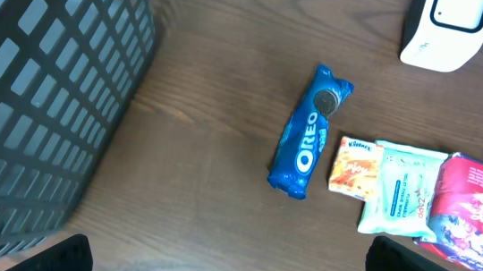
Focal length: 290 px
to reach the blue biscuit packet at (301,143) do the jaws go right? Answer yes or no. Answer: Yes.
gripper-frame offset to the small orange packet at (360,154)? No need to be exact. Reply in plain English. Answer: It's 17 cm right, 10 cm down and 26 cm forward.
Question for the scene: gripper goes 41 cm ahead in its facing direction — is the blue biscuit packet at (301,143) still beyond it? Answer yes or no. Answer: No.
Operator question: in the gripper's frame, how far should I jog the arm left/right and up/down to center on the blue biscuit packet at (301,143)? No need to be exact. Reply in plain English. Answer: You'd move 10 cm right and 9 cm down.
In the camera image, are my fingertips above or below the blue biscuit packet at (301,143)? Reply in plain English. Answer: In the camera image, the fingertips are below the blue biscuit packet at (301,143).
